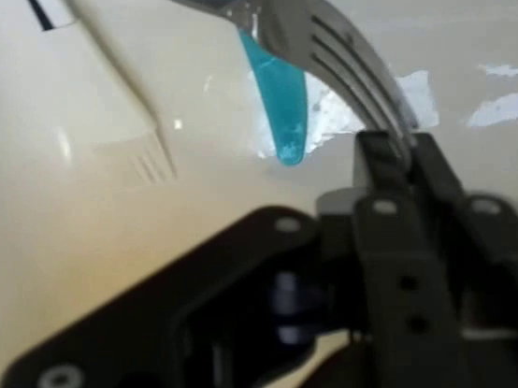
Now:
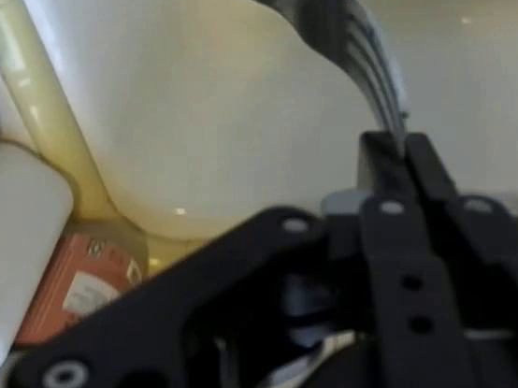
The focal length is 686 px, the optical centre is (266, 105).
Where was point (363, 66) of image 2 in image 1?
moved
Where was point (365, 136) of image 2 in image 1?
on the gripper
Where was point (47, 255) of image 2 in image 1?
out of view
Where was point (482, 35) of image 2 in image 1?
hidden
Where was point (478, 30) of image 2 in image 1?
hidden
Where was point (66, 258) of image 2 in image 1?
out of view
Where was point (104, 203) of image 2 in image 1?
out of view
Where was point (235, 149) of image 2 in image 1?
out of view
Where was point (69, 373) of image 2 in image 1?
on the gripper
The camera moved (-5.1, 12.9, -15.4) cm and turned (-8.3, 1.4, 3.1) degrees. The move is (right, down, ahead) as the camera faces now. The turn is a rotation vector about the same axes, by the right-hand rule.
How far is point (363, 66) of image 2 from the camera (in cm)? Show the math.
Match in image 1: it moved, so can't triangulate
Depth by eye ~ 17.9 cm
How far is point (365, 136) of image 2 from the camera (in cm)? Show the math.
Match in image 1: it moves with the camera, so can't triangulate
Depth by eye ~ 16.6 cm
